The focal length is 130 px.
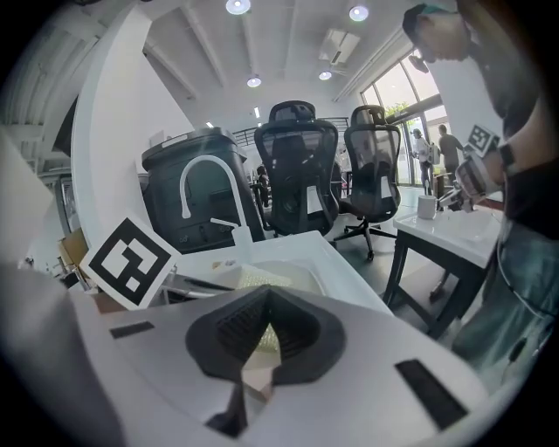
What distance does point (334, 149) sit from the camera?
27.87 inches

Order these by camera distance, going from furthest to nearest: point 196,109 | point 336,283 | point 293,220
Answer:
point 196,109 → point 293,220 → point 336,283

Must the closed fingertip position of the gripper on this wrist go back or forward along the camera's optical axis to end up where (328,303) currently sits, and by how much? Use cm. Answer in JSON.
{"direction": "back", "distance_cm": 3.5}

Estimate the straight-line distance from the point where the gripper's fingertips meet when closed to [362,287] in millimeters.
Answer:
203

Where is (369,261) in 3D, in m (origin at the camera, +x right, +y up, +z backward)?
(0.770, -0.319, -0.918)

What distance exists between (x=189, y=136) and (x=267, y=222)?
0.71 m

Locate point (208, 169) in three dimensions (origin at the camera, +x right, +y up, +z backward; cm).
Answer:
(-30.6, 24.4, -55.0)

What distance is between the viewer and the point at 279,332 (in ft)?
0.29

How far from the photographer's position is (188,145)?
47.6cm

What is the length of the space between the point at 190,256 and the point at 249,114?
592.2cm

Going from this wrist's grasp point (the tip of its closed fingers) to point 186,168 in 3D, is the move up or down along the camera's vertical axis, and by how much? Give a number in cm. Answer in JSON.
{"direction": "up", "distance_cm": 22.0}

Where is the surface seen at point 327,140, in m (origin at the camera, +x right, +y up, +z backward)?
(0.312, 0.482, -0.667)

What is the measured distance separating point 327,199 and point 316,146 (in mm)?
336

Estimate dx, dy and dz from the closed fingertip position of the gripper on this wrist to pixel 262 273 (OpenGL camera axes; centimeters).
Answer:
(-1.3, -3.0, -9.9)

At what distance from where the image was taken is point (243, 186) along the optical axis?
0.65 meters

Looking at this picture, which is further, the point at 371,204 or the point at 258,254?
the point at 371,204

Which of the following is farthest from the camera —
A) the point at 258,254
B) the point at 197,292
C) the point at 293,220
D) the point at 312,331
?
the point at 293,220

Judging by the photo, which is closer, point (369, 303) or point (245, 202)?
point (369, 303)

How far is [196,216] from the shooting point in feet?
1.91

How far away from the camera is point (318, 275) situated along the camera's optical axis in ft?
0.94

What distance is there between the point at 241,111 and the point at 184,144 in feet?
18.37

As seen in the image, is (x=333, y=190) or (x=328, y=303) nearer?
(x=328, y=303)

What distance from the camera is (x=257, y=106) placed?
4.22 m

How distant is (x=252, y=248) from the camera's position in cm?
40.4

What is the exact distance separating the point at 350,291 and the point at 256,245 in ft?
1.10

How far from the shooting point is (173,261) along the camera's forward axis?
0.10 meters

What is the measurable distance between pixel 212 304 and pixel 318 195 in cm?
76.8
